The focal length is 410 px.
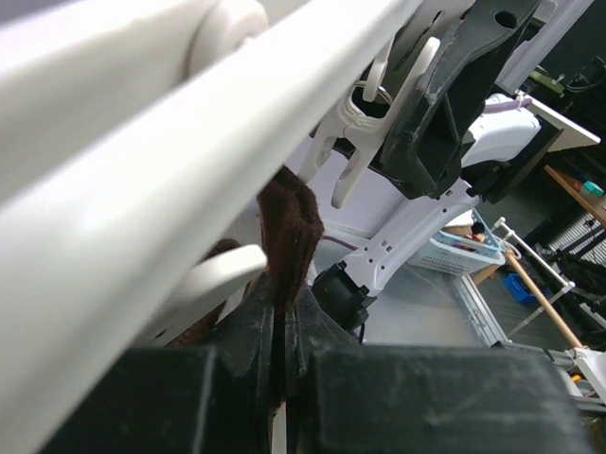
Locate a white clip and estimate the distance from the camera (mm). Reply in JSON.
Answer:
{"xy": [362, 132], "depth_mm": 113}

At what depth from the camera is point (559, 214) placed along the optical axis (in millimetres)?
3206

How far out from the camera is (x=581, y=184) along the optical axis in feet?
9.732

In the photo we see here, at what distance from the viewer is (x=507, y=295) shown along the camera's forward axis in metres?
2.851

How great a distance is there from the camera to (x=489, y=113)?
0.405m

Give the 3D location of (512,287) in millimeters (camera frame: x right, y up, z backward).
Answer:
(1489, -428, -2961)

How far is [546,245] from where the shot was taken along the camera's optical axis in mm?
3370

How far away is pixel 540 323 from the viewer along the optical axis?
2498 millimetres

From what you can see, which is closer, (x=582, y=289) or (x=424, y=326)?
(x=424, y=326)

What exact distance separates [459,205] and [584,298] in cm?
332.7

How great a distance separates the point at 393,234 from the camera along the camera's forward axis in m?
0.559

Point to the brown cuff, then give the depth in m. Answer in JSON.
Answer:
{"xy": [288, 222], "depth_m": 0.116}

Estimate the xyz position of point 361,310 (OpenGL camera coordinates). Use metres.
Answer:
(0.080, -0.117, -0.574)

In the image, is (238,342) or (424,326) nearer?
(238,342)

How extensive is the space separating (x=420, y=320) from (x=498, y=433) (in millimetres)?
873

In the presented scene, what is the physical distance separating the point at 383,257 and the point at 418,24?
1.463ft

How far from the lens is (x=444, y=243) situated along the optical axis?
921 mm

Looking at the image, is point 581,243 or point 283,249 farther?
point 581,243

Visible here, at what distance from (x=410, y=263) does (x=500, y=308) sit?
1990 millimetres
